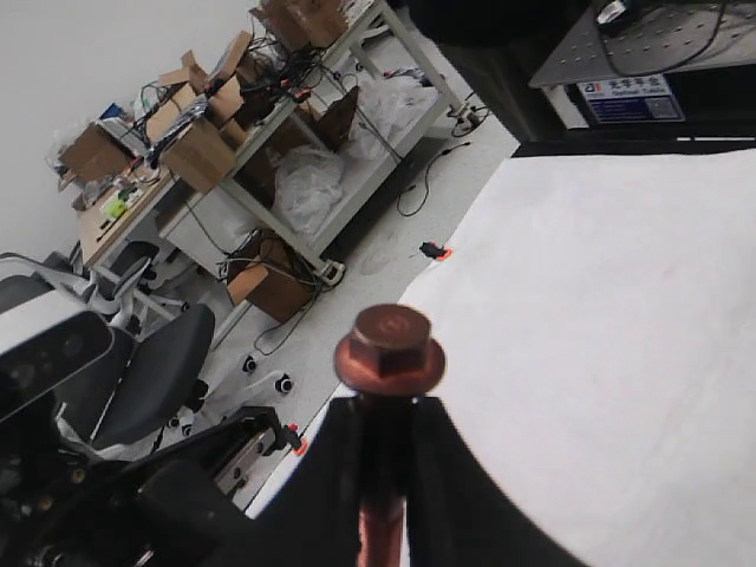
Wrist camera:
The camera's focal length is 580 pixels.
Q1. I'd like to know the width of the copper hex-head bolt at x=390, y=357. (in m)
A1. 0.018 m

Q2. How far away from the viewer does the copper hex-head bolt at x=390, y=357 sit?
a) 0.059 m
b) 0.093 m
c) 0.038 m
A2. b

